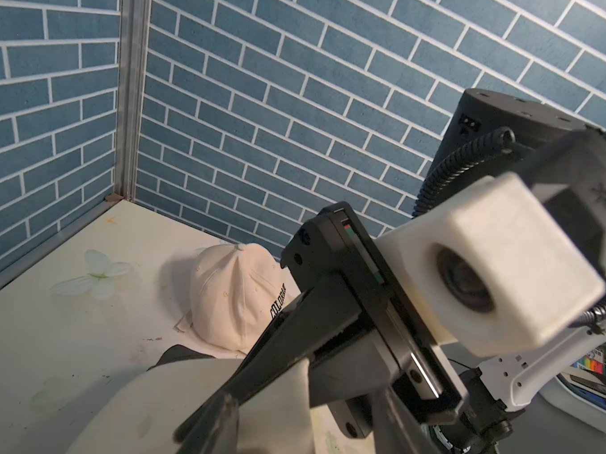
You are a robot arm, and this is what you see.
gripper tip distance to the off-white fabric baseball cap - 415 millimeters
